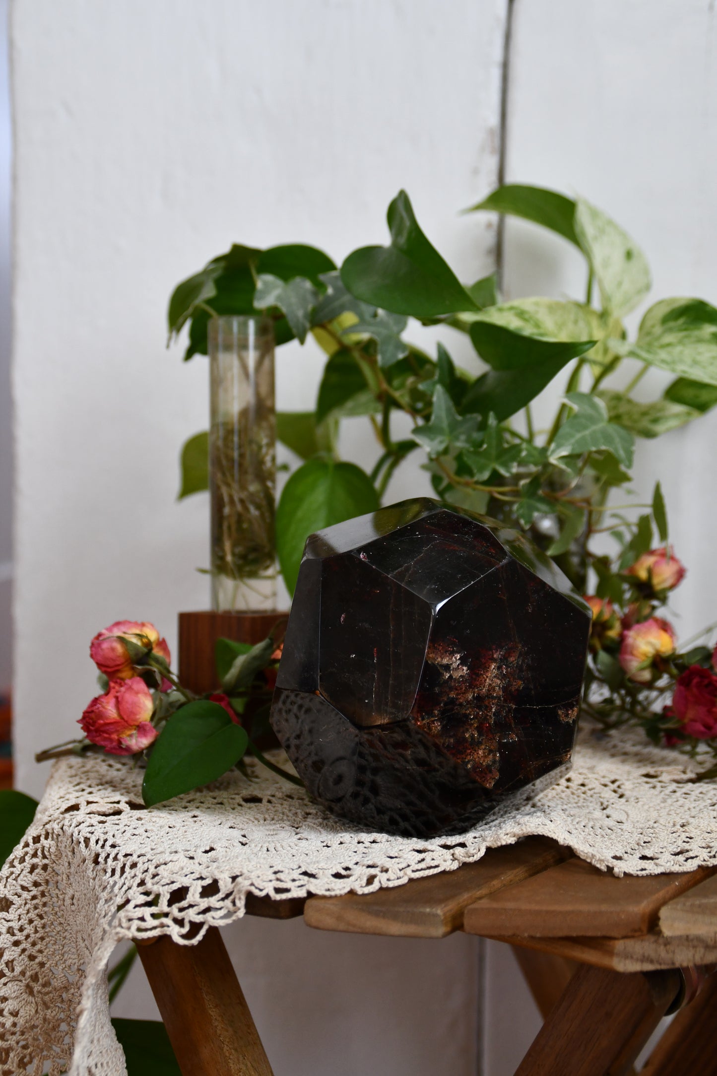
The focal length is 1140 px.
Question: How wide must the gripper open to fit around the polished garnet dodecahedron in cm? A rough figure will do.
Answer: 12

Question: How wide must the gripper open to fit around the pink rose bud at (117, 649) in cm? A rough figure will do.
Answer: 3

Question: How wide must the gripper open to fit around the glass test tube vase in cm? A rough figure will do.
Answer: 3

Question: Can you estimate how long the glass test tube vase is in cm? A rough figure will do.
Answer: 15

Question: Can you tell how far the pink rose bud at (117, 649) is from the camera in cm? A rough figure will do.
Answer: 48

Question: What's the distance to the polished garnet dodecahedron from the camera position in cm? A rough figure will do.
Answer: 40

